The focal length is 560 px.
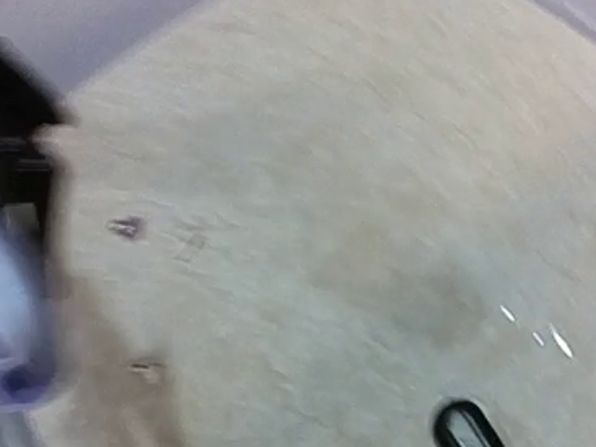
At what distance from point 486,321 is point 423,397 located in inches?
3.15

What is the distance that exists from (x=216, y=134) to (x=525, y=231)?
1.049 feet

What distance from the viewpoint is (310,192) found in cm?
50.9

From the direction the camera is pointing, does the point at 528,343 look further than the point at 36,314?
Yes

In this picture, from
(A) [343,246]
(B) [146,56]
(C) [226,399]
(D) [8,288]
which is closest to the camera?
(D) [8,288]

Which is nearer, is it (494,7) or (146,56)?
(494,7)

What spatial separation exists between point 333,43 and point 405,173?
19.9 centimetres

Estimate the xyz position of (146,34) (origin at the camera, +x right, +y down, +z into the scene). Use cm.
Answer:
(-21.1, -26.0, 71.9)

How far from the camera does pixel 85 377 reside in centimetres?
46.3

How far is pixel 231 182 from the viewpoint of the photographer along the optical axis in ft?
1.75

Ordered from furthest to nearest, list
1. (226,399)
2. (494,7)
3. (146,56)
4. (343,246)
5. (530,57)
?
1. (146,56)
2. (494,7)
3. (530,57)
4. (343,246)
5. (226,399)

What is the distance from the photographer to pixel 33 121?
0.22 m

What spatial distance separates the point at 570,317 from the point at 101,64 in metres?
0.64

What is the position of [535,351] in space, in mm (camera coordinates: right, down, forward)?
(184, 98, 395)

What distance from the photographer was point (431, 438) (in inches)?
14.94

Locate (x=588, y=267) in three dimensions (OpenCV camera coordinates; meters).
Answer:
(0.242, 0.034, 0.418)

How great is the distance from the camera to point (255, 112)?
57.3cm

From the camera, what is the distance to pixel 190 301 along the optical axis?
47.8cm

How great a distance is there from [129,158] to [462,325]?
0.38 m

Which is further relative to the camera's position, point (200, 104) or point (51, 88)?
point (51, 88)

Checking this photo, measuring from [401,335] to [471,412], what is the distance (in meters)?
0.08

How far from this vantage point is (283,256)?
0.48 m

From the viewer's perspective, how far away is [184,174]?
0.55 metres
